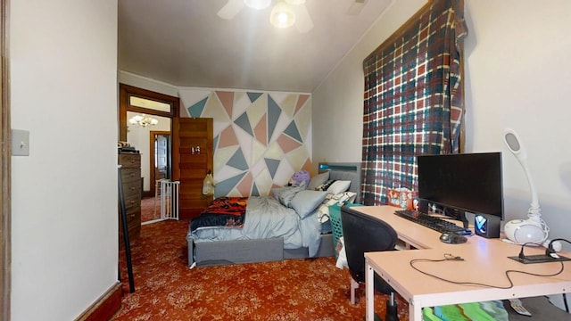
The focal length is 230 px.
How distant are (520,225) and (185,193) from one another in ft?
15.4

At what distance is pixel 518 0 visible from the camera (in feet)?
3.92

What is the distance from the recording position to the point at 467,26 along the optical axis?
4.81 ft

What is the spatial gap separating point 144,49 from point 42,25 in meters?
2.17

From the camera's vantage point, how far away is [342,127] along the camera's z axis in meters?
3.44

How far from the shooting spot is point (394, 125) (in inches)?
83.5

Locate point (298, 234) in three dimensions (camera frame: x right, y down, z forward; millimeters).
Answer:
(150, 853, 2629)

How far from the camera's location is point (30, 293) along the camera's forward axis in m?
1.12

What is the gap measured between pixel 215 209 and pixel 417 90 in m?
2.51

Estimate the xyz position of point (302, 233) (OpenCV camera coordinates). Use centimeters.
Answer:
(20, 84, 262)

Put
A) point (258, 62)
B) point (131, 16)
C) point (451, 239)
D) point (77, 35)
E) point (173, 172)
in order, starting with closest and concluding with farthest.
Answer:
point (451, 239) < point (77, 35) < point (131, 16) < point (258, 62) < point (173, 172)

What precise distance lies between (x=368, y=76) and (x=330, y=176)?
153 centimetres

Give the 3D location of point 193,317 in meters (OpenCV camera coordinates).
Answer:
(-0.70, 1.19, 1.71)

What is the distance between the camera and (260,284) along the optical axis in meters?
2.14

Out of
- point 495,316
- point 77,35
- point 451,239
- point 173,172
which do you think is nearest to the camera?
point 495,316

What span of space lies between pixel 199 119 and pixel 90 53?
3039mm

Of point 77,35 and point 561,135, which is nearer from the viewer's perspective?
point 561,135

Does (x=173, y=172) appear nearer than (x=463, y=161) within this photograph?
No

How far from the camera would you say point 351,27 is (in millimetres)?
2572

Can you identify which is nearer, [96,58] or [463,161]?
[463,161]

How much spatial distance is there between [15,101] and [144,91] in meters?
3.47

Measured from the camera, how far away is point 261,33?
2.66m

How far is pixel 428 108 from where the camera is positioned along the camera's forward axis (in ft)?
5.61
